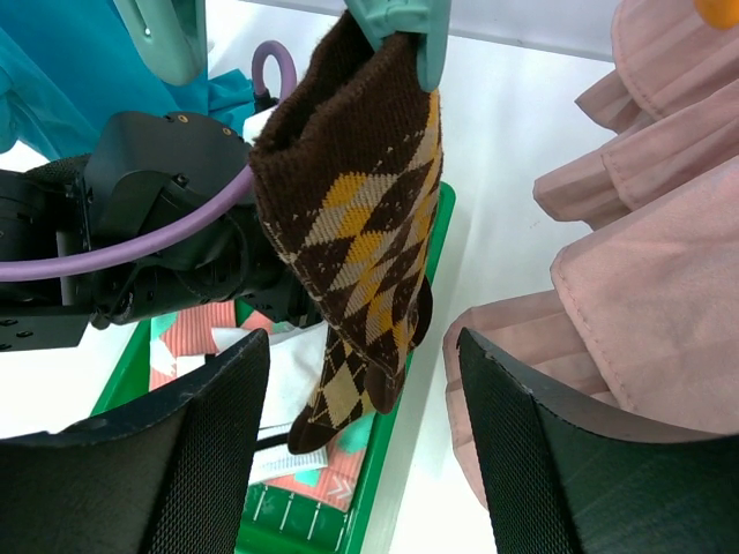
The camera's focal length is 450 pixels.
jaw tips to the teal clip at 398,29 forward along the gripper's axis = 2 centimetres
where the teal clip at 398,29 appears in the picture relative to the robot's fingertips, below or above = above
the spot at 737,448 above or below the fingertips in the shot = below
